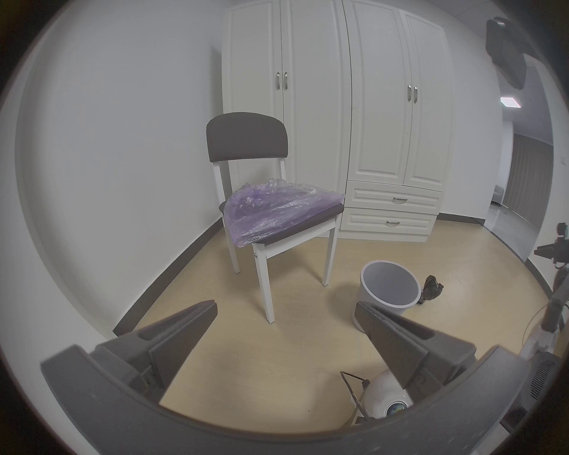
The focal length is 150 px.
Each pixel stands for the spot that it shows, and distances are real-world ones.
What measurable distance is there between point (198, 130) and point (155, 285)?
3.398 feet

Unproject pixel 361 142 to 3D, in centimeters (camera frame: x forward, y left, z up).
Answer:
(78.4, -45.9, 51.5)

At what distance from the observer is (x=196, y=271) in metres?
0.847

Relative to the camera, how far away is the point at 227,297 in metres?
0.694

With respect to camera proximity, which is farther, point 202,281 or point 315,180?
point 315,180

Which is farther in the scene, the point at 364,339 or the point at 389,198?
the point at 389,198

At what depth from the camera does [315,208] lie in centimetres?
44.4

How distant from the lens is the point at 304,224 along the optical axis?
43.1 centimetres

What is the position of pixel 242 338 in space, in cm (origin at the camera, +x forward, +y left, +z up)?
(51.7, 16.7, -43.7)

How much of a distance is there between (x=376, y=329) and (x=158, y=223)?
959 millimetres

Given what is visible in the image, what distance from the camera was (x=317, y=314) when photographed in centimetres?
60.9

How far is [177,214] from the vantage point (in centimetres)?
82.5

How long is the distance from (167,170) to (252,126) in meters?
0.547

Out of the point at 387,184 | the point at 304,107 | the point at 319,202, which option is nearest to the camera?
the point at 319,202

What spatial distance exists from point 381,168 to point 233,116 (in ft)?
2.883

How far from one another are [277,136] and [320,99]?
0.383 meters

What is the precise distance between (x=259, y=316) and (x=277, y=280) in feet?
0.739

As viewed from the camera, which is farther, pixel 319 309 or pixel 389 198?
pixel 389 198

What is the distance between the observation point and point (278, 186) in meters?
0.594

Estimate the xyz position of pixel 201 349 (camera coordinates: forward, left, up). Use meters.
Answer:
(0.456, 0.326, -0.475)

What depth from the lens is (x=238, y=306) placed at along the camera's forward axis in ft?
2.148

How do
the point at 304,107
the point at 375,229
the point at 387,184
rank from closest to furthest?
the point at 304,107 → the point at 387,184 → the point at 375,229

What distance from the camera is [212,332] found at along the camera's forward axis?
20.80 inches
